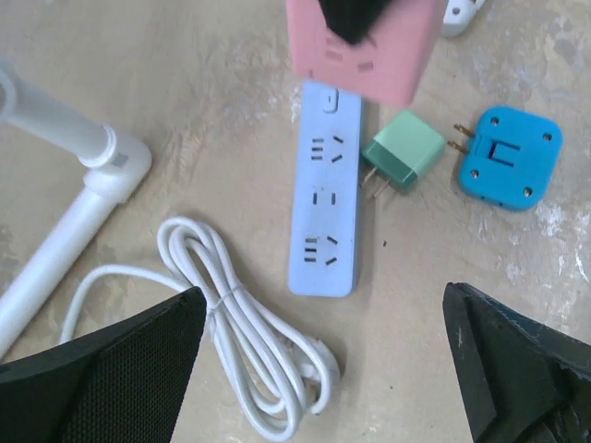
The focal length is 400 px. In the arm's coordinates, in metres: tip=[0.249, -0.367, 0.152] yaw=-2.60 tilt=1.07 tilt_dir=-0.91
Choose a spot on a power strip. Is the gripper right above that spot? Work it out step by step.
Power strip: at (321, 257)
Going straight down, the gripper lands at: (377, 300)
Offset right in the picture ~ -0.033 m
Offset up in the picture ~ 0.027 m
Picture right, in the arm's axes = (cos(yaw), sin(yaw)) = (cos(-2.60), sin(-2.60)) = (-0.857, -0.516)
Picture up, in the arm's axes = (-sin(yaw), cos(yaw)) = (0.516, -0.857)
Move = offset right * picture right + offset up * picture up = -0.033 * (-0.857, -0.516) + 0.027 * (0.516, -0.857) = (0.042, -0.006) m
Target = tip + move = (0.249, -0.367) + (0.042, -0.006) = (0.291, -0.373) m
Distance to move = sqrt(0.042**2 + (-0.006)**2) = 0.042 m
Lined up (within 0.02 m)? 0.042 >= 0.02, so no
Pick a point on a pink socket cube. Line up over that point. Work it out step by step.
Pink socket cube: at (376, 69)
Going straight down, the gripper lands at: (377, 300)
Offset right in the picture ~ 0.018 m
Offset up in the picture ~ 0.090 m
Picture right, in the arm's axes = (cos(yaw), sin(yaw)) = (cos(-2.60), sin(-2.60)) = (-0.857, -0.516)
Picture up, in the arm's axes = (-sin(yaw), cos(yaw)) = (0.516, -0.857)
Move = offset right * picture right + offset up * picture up = 0.018 * (-0.857, -0.516) + 0.090 * (0.516, -0.857) = (0.031, -0.086) m
Target = tip + move = (0.249, -0.367) + (0.031, -0.086) = (0.280, -0.453) m
Distance to move = sqrt(0.031**2 + (-0.086)**2) = 0.091 m
Lined up to begin with (within 0.02 m)? 0.091 >= 0.02, so no
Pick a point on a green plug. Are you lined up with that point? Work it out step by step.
Green plug: at (404, 151)
Going straight down, the gripper lands at: (377, 300)
Offset right in the picture ~ 0.022 m
Offset up in the picture ~ 0.097 m
Picture right, in the arm's axes = (cos(yaw), sin(yaw)) = (cos(-2.60), sin(-2.60)) = (-0.857, -0.516)
Picture up, in the arm's axes = (-sin(yaw), cos(yaw)) = (0.516, -0.857)
Move = offset right * picture right + offset up * picture up = 0.022 * (-0.857, -0.516) + 0.097 * (0.516, -0.857) = (0.031, -0.094) m
Target = tip + move = (0.249, -0.367) + (0.031, -0.094) = (0.280, -0.461) m
Distance to move = sqrt(0.031**2 + (-0.094)**2) = 0.099 m
Lined up (within 0.02 m)? 0.099 >= 0.02, so no
